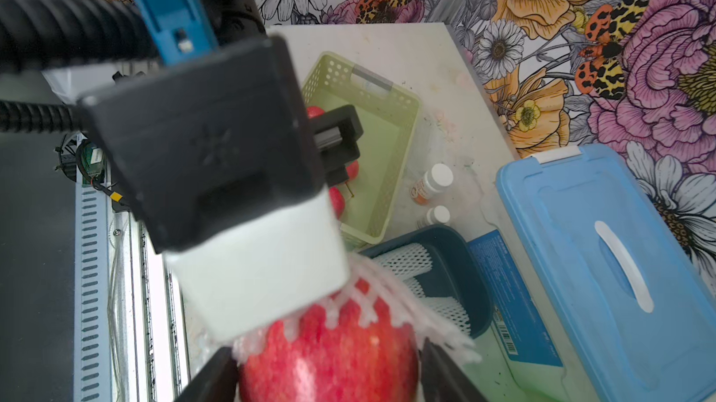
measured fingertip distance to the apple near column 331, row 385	0.019 m
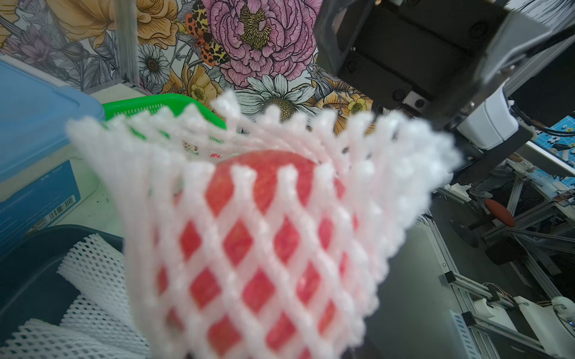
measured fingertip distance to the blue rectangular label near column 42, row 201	0.403 m
